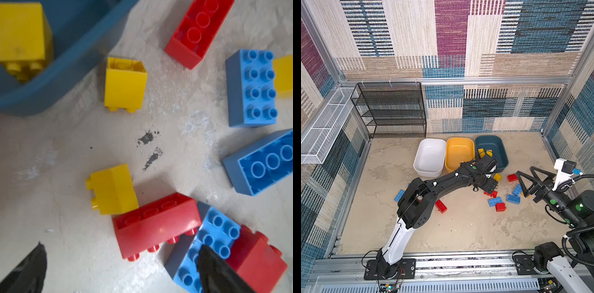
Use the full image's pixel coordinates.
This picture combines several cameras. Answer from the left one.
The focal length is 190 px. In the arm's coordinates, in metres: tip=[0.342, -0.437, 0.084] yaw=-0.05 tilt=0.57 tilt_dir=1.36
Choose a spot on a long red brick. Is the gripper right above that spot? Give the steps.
Long red brick: at (153, 225)
Where the gripper would land: (113, 226)
Error right in the picture ≈ 0.028 m
Error up in the picture ≈ 0.002 m
Picture right, in the arm's axes = (cos(yaw), sin(yaw)) = (cos(-0.05), sin(-0.05)) = (0.999, -0.050)
Picture up, in the arm's axes = (-sin(yaw), cos(yaw)) = (0.050, 0.999)
Move = error right * picture right + error up * picture up = 0.028 * (0.999, -0.050) + 0.002 * (0.050, 0.999) = (0.028, 0.001) m
New position = tip + move = (0.342, -0.437) + (0.028, 0.001) = (0.370, -0.436) m
Distance to move = sqrt(0.028^2 + 0.001^2) = 0.028 m
Lined up (within 0.02 m)? 0.028 >= 0.02, so no
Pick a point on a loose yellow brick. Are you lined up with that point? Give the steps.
Loose yellow brick: at (125, 84)
Where the gripper would land: (113, 226)
Error right in the picture ≈ 0.009 m
Error up in the picture ≈ 0.101 m
Picture right, in the arm's axes = (cos(yaw), sin(yaw)) = (cos(-0.05), sin(-0.05)) = (0.999, -0.050)
Picture up, in the arm's axes = (-sin(yaw), cos(yaw)) = (0.050, 0.999)
Move = error right * picture right + error up * picture up = 0.009 * (0.999, -0.050) + 0.101 * (0.050, 0.999) = (0.014, 0.100) m
New position = tip + move = (0.342, -0.437) + (0.014, 0.100) = (0.356, -0.337) m
Distance to move = sqrt(0.014^2 + 0.100^2) = 0.101 m
Lined up (within 0.02 m)? 0.101 >= 0.02, so no
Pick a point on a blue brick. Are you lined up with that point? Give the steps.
Blue brick: at (215, 233)
Where the gripper would land: (113, 226)
Error right in the picture ≈ 0.084 m
Error up in the picture ≈ -0.010 m
Picture right, in the arm's axes = (cos(yaw), sin(yaw)) = (cos(-0.05), sin(-0.05)) = (0.999, -0.050)
Picture up, in the arm's axes = (-sin(yaw), cos(yaw)) = (0.050, 0.999)
Move = error right * picture right + error up * picture up = 0.084 * (0.999, -0.050) + (-0.010) * (0.050, 0.999) = (0.083, -0.014) m
New position = tip + move = (0.342, -0.437) + (0.083, -0.014) = (0.425, -0.451) m
Distance to move = sqrt(0.083^2 + (-0.014)^2) = 0.084 m
Lined up (within 0.02 m)? 0.084 >= 0.02, so no
